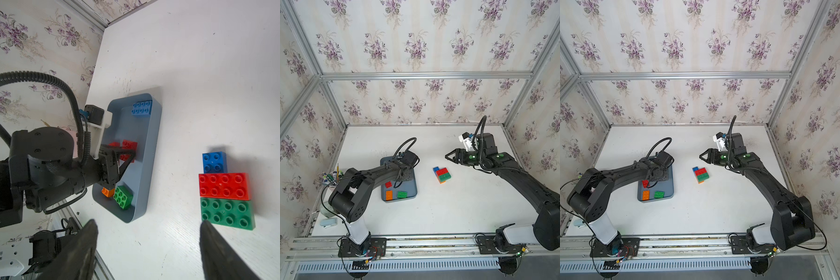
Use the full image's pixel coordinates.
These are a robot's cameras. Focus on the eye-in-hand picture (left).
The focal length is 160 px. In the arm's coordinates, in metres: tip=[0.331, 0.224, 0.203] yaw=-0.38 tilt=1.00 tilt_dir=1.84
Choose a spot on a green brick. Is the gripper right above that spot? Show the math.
Green brick: at (228, 212)
Spot straight below the gripper: (228, 206)
Error right in the image ≈ -0.002 m
Error up in the image ≈ -0.007 m
Image right, in the arm's axes = (cos(yaw), sin(yaw)) = (cos(-0.38), sin(-0.38)) = (0.929, -0.371)
Image up, in the arm's axes = (-sin(yaw), cos(yaw)) = (0.371, 0.929)
Move = error right × image right + error up × image up = -0.002 × (0.929, -0.371) + (-0.007) × (0.371, 0.929) = (-0.004, -0.006) m
Target = tip + move = (0.331, 0.224) + (-0.004, -0.006) = (0.327, 0.218) m
Length of the move = √((-0.004)² + (-0.006)²) = 0.007 m
Lined up (within 0.02 m)? 0.007 < 0.02, so yes
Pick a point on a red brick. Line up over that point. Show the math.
Red brick: at (223, 186)
Spot straight below the gripper: (228, 206)
Error right in the image ≈ -0.004 m
Error up in the image ≈ 0.024 m
Image right, in the arm's axes = (cos(yaw), sin(yaw)) = (cos(-0.38), sin(-0.38)) = (0.929, -0.371)
Image up, in the arm's axes = (-sin(yaw), cos(yaw)) = (0.371, 0.929)
Move = error right × image right + error up × image up = -0.004 × (0.929, -0.371) + 0.024 × (0.371, 0.929) = (0.005, 0.024) m
Target = tip + move = (0.331, 0.224) + (0.005, 0.024) = (0.336, 0.248) m
Length of the move = √(0.005² + 0.024²) = 0.025 m
Lined up before the move (within 0.02 m)? 0.025 ≥ 0.02, so no
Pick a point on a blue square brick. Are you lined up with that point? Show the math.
Blue square brick: at (214, 161)
Spot straight below the gripper: (228, 206)
Error right in the image ≈ -0.019 m
Error up in the image ≈ 0.059 m
Image right, in the arm's axes = (cos(yaw), sin(yaw)) = (cos(-0.38), sin(-0.38)) = (0.929, -0.371)
Image up, in the arm's axes = (-sin(yaw), cos(yaw)) = (0.371, 0.929)
Move = error right × image right + error up × image up = -0.019 × (0.929, -0.371) + 0.059 × (0.371, 0.929) = (0.004, 0.062) m
Target = tip + move = (0.331, 0.224) + (0.004, 0.062) = (0.335, 0.286) m
Length of the move = √(0.004² + 0.062²) = 0.062 m
Lined up (within 0.02 m)? 0.062 ≥ 0.02, so no
